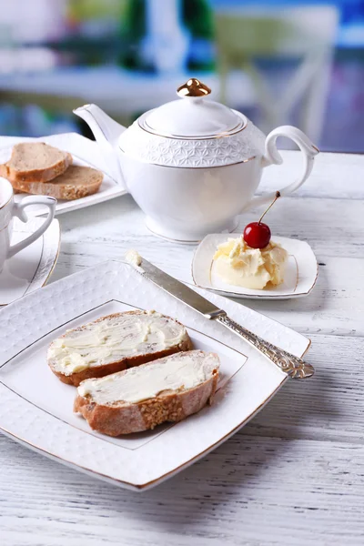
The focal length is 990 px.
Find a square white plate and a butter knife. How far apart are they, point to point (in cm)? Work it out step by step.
Square white plate: at (284, 291), depth ≈ 89.6 cm
Butter knife: at (220, 316), depth ≈ 81.3 cm
Offset in the image plane ≈ 6.4 cm
Depth offset = 89.6 − 81.3 = 8.3 cm
Straight-line distance = √(offset in the image plane² + depth offset²) = √(6.4² + 8.3²) = 10.5 cm
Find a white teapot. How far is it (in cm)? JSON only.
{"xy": [193, 162], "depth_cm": 94.2}
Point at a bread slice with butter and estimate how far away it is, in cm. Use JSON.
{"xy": [148, 394], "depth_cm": 70.9}
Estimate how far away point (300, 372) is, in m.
0.75
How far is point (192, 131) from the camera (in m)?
0.95
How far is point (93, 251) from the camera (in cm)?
99.0
